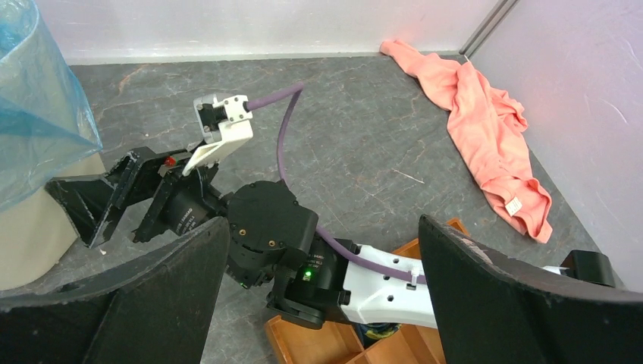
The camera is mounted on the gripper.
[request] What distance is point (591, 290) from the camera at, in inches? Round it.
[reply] 3in
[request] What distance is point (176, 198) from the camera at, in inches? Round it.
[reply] 11in
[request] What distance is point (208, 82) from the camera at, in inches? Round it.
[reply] 23in
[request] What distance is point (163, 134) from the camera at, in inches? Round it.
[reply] 20in
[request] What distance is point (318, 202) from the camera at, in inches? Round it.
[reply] 21in
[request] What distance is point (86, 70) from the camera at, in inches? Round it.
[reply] 21in
